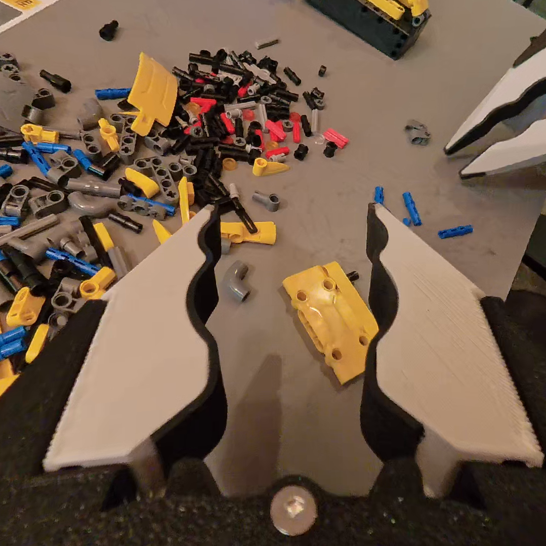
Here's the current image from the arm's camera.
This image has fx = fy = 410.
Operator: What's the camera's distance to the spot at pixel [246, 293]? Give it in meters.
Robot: 0.192 m
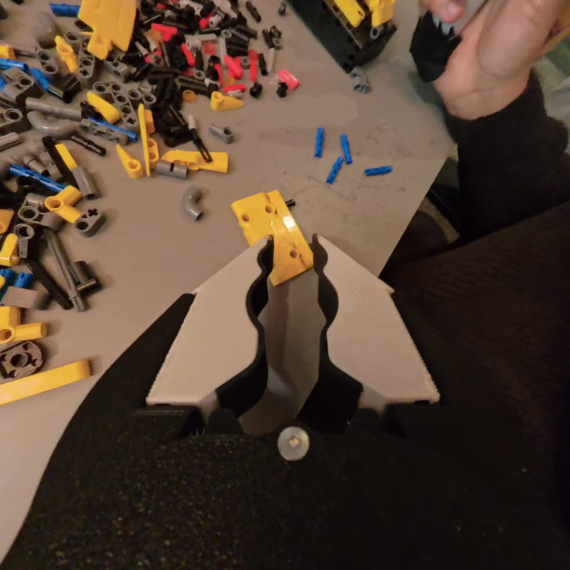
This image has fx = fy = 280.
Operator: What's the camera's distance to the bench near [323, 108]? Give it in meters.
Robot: 0.211 m
